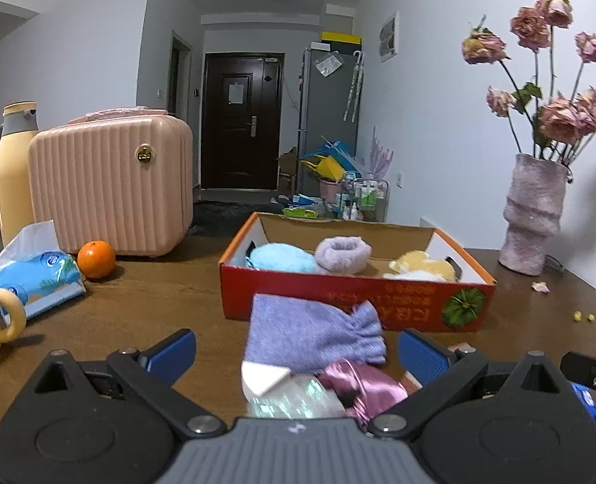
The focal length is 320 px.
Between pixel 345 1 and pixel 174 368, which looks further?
pixel 345 1

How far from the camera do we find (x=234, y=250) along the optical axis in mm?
385

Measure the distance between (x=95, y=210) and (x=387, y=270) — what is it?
0.50m

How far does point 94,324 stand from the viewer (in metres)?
0.32

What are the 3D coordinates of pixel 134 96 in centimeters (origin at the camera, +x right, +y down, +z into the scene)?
(-137.6, -124.5, 223.2)

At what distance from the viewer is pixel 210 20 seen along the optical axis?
3621mm

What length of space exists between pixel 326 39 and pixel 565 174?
2956 mm

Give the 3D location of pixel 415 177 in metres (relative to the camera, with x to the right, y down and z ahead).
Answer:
(0.643, -0.354, 1.634)

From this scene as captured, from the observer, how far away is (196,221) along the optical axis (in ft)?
4.30

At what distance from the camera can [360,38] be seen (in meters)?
2.69

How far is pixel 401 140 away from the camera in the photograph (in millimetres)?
1853

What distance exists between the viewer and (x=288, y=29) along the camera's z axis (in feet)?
12.96

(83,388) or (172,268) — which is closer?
(83,388)

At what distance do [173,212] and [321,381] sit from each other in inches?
14.39

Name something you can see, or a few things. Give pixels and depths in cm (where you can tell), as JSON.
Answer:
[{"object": "blue tissue pack", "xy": [37, 274], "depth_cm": 30.9}, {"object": "shiny pink bag", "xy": [364, 389], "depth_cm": 20.0}, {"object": "brown bench", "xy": [151, 301], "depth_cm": 38.2}, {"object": "light purple fuzzy ring", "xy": [343, 253]}, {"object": "dark door", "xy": [241, 121], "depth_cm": 446.5}, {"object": "purple cloth pouch", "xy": [313, 338], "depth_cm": 28.2}]

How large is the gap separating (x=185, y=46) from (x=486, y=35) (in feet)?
13.02

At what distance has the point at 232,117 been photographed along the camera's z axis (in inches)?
174.46

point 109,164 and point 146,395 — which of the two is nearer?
point 146,395
